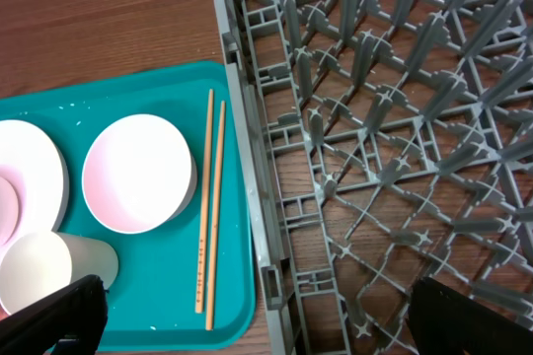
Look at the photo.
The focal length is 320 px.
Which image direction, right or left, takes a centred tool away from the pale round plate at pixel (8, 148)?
right

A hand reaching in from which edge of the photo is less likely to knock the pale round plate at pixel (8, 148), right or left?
right

